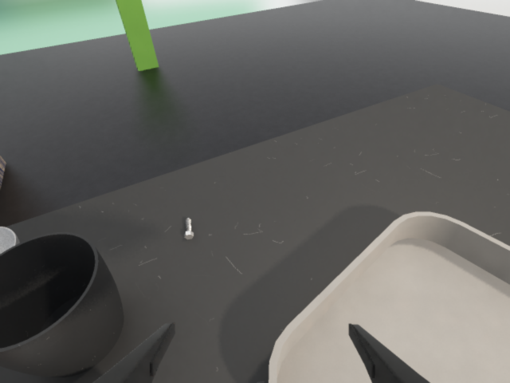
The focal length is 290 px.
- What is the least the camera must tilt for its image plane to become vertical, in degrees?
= 43
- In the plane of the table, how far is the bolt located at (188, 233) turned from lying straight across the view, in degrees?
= 78
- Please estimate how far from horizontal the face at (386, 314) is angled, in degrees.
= 0
